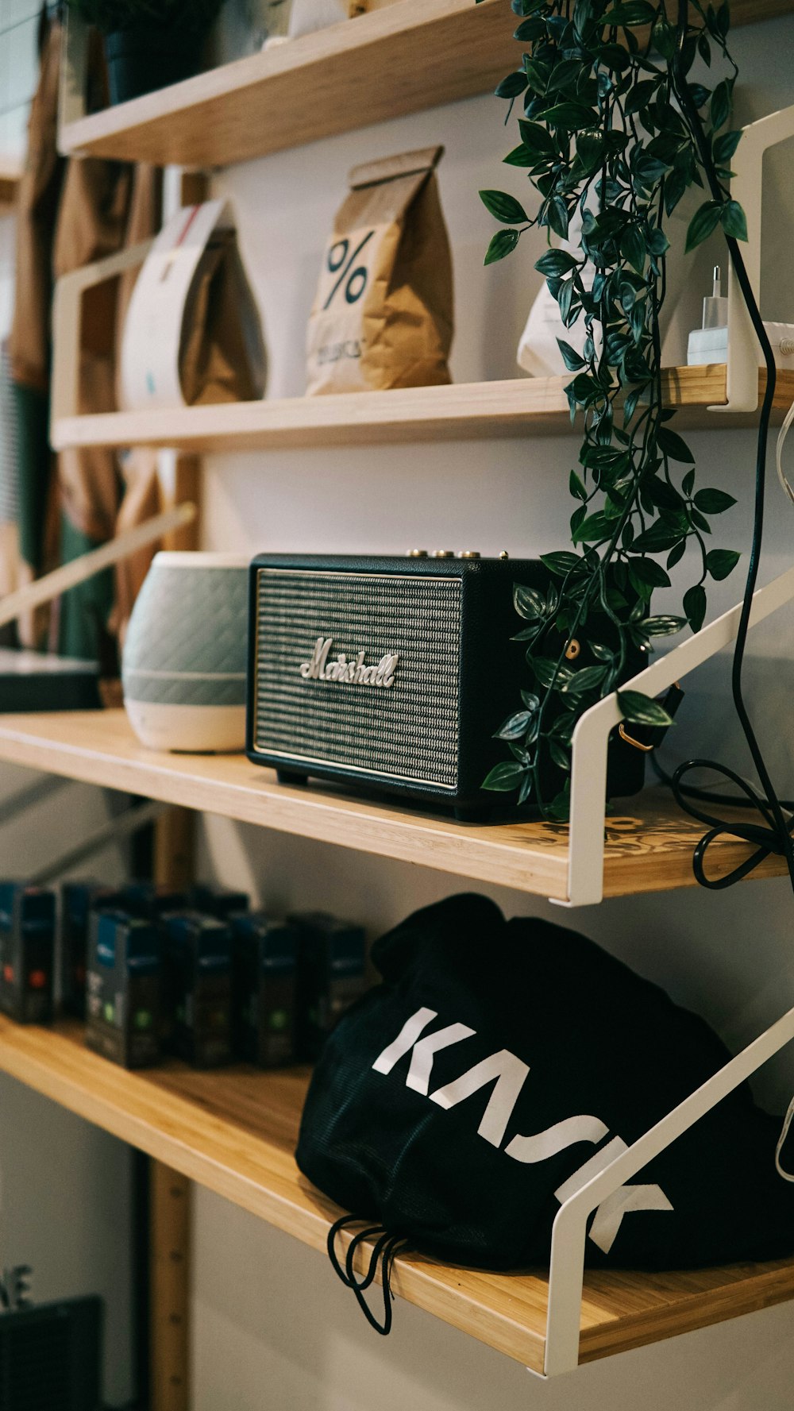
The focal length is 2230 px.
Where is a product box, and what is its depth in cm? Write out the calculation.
Location: (264, 989)
Opposite edges: (261, 911), (267, 1067)
Size in the image = sqrt((267 - 261)**2 + (1067 - 911)**2) = 156 px
Real size ~ 15.0 cm
Distance from the camera = focal length * real size / size in the image = 2230 * 15.0 / 156 = 214.4 cm
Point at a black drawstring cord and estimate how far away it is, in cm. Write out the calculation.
Location: (375, 1260)
Opposite edges: (352, 1215), (387, 1335)
Size in the image = sqrt((387 - 352)**2 + (1335 - 1215)**2) = 125 px
Real size ~ 9.3 cm
Distance from the camera = focal length * real size / size in the image = 2230 * 9.3 / 125 = 165.9 cm
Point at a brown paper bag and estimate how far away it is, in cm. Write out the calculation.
Location: (385, 283)
Opposite edges: (365, 390), (408, 152)
Size in the image = sqrt((408 - 365)**2 + (390 - 152)**2) = 242 px
Real size ~ 20.6 cm
Distance from the camera = focal length * real size / size in the image = 2230 * 20.6 / 242 = 189.8 cm
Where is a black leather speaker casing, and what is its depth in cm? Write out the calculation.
Location: (426, 675)
Opposite edges: (252, 644), (641, 753)
Size in the image = sqrt((641 - 252)**2 + (753 - 644)**2) = 404 px
Real size ~ 30.6 cm
Distance from the camera = focal length * real size / size in the image = 2230 * 30.6 / 404 = 168.9 cm
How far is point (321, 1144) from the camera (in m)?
1.73
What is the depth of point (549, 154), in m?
1.55
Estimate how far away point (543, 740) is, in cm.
161.2
